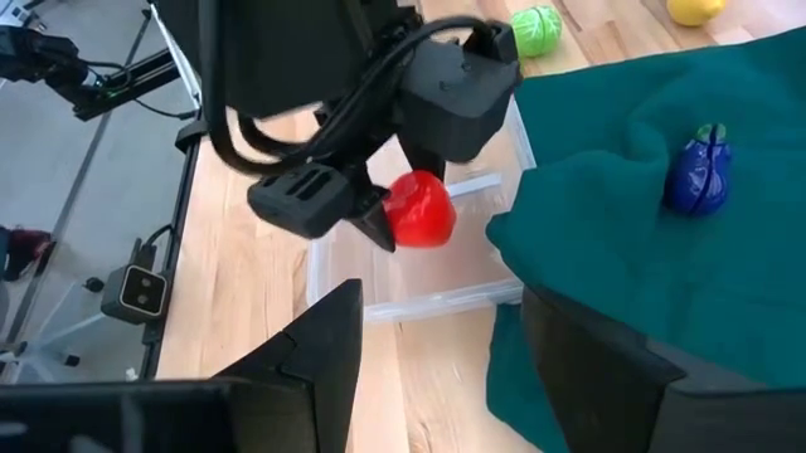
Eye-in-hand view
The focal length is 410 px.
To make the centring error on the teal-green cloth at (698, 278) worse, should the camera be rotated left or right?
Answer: left
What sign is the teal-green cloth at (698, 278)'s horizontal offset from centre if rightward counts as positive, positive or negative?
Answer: positive
